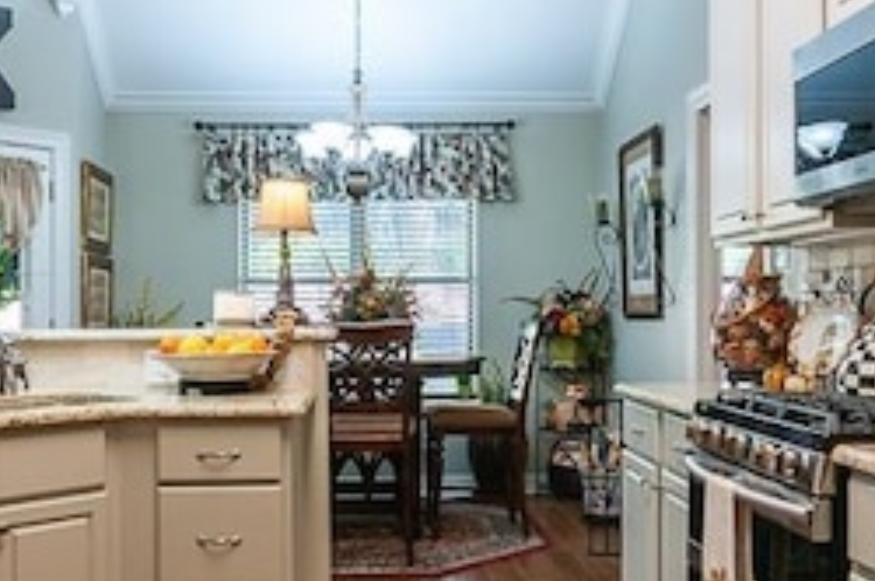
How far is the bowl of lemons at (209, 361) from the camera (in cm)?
310.5
